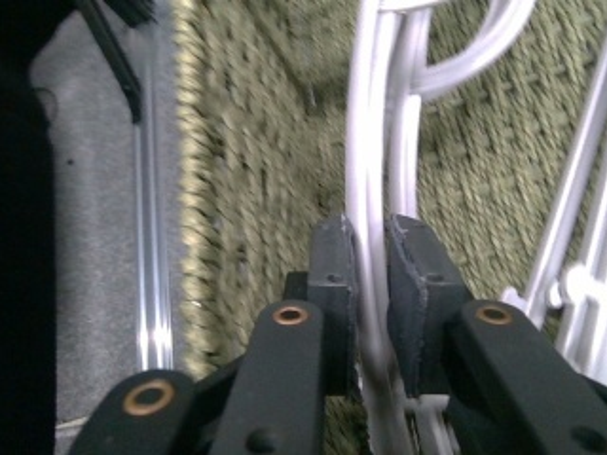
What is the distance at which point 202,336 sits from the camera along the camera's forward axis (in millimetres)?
83

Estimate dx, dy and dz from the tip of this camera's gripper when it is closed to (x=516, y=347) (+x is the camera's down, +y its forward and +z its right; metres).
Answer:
(0.011, -0.052, 0.017)

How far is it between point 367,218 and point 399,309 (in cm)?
2.9

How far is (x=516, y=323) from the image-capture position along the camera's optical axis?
2.65 inches

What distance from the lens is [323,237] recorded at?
0.323 ft

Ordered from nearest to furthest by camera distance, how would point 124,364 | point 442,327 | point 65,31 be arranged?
1. point 442,327
2. point 124,364
3. point 65,31

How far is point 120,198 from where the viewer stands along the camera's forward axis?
1.075 meters

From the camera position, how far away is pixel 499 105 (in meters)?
0.194

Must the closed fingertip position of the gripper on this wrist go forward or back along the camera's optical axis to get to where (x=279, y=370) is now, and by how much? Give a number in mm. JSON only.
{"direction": "back", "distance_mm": 53}

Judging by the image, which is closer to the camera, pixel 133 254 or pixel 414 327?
pixel 414 327

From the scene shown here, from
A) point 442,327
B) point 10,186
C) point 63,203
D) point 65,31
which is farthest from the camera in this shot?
point 65,31

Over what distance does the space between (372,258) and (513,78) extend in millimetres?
148

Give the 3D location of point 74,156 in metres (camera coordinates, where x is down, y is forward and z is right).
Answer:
(-0.197, 1.171, -0.630)

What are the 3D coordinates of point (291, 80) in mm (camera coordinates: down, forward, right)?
(-75, 210, -6)

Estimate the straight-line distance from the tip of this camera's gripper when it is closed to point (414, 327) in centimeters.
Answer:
3.6

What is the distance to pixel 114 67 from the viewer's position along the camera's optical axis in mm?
1077

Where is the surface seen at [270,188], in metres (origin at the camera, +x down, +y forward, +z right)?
(-0.013, 0.140, -0.011)

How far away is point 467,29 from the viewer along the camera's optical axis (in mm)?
208

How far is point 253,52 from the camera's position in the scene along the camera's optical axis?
0.507 feet

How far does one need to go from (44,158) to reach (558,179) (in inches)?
51.11

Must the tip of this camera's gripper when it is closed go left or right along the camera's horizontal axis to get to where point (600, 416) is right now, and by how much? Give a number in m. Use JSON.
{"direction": "right", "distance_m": 0.021}

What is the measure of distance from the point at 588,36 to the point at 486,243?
0.111 meters

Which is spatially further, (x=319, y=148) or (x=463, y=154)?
(x=319, y=148)

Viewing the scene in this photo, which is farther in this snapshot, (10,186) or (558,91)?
(10,186)

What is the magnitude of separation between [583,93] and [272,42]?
0.147 metres

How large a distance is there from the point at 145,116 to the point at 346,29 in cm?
101.0

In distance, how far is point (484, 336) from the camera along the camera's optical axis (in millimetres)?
64
